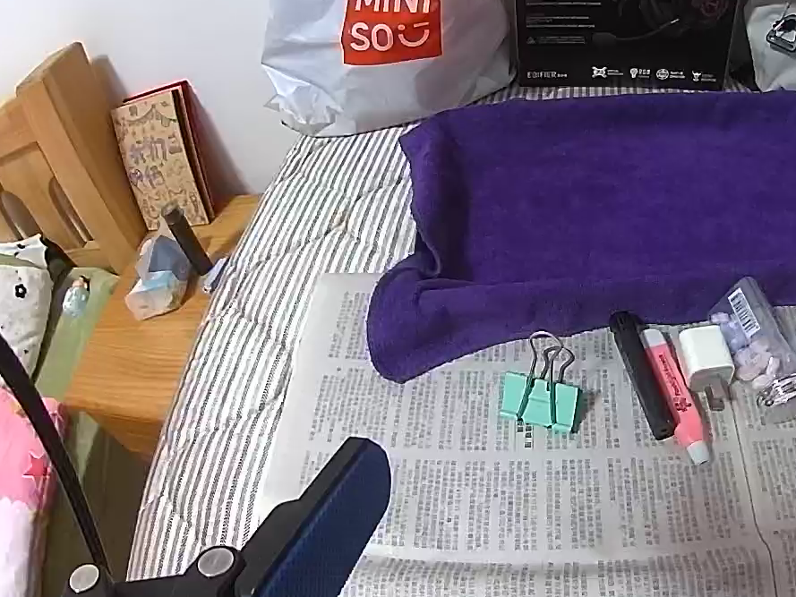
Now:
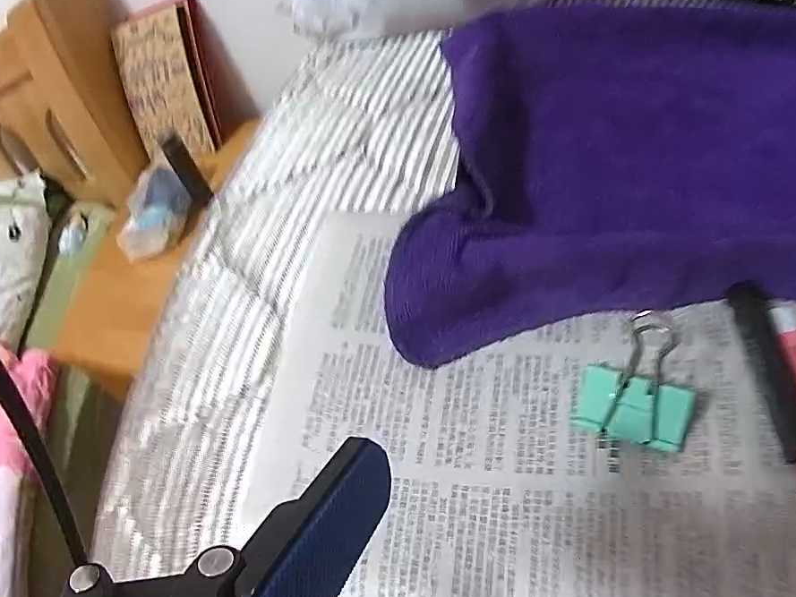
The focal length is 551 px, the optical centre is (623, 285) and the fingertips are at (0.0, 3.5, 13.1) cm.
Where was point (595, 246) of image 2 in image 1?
[516, 292]
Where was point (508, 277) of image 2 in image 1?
[452, 317]
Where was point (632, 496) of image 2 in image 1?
[540, 463]
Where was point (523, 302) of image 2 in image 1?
[464, 334]
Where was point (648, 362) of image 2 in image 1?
[554, 373]
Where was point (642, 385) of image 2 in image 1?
[542, 384]
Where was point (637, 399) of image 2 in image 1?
[540, 394]
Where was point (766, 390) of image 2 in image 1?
[638, 388]
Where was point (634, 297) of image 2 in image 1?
[544, 327]
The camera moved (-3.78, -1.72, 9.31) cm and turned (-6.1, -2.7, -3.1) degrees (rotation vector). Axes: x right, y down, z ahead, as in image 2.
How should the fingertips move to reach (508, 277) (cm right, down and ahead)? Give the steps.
Match in image 1: (452, 317)
Lens distortion: too large to triangulate
Depth by eye ≈ 21.6 cm
Right of the camera = (x - centre x) · depth / focal length = (508 - 623) · 21.6 / 551 = -4.5 cm
Down from the camera = (y - centre y) · depth / focal length = (277 - 285) · 21.6 / 551 = -0.3 cm
From the fingertips = (right, down, depth) - fingertips = (-4.5, -0.3, 21.6) - (0.0, 3.5, 13.1) = (-4.5, -3.8, 8.5) cm
Would closing now pinch that exact spot? no
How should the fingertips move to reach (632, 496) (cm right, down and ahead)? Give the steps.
Match in image 1: (540, 463)
Lens distortion: small
With the camera's turn undone = (540, 463) rotated by (6.1, 2.7, 3.1) degrees = (561, 395)
Parallax in y = 395 - 496 = -101 px
Pixels from centre = 395 - 285 = 110 px
Depth = (focal length · move down - pixels from centre · move ahead) / parallax = (551 · (-1.72) - 110 · 9.31) / (-101) = (-947.72 - 1024.1) / (-101) = -1971.82 / (-101) = 19.5 cm
Right of the camera ≈ 0.4 cm
Down from the camera ≈ 7.9 cm
From the fingertips = (right, down, depth) - fingertips = (0.4, 7.9, 19.5) - (0.0, 3.5, 13.1) = (0.4, 4.4, 6.4) cm
Would closing now pinch that exact spot? no
